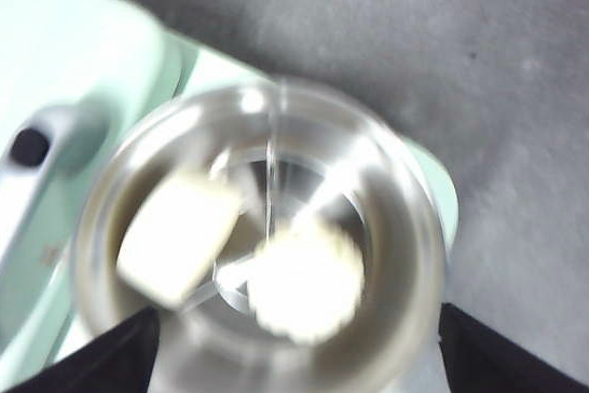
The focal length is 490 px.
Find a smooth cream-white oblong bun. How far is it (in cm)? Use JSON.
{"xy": [178, 232], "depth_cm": 21.8}
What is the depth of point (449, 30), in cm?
34.3
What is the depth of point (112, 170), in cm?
20.3
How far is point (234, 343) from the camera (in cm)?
23.0
